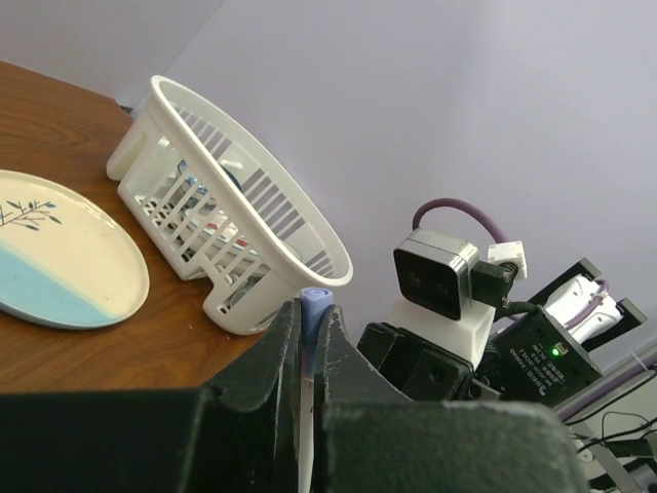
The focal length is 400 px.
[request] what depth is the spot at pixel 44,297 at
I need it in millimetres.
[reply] The spot at pixel 44,297 sits about 367mm away.
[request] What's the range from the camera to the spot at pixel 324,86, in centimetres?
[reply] Roughly 78.2cm from the viewpoint.
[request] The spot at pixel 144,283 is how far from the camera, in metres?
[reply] The depth is 0.478m.
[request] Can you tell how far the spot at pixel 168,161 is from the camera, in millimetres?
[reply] About 541mm.
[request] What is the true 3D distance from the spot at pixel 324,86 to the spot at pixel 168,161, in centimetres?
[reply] Best guess: 37.4cm.
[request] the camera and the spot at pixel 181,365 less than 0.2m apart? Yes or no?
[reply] no
